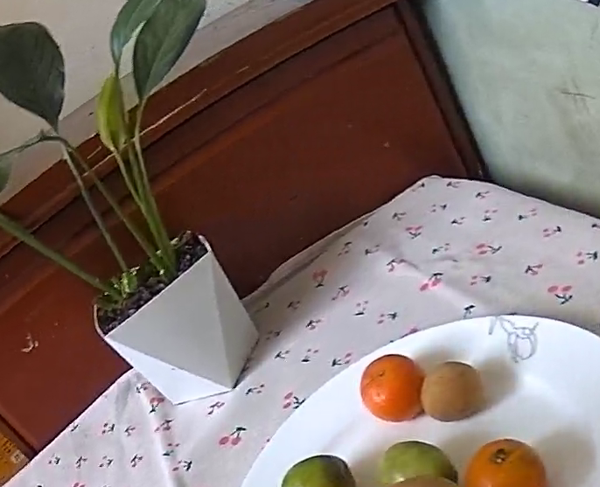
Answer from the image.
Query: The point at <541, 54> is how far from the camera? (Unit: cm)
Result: 39.1 cm.
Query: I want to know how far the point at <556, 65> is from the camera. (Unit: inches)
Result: 15.1 in.
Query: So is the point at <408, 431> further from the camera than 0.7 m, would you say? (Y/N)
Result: N.
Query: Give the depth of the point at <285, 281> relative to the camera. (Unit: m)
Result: 0.507 m.
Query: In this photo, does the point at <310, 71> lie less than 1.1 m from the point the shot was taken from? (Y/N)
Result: Y.
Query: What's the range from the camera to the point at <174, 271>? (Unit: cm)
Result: 41.9 cm.
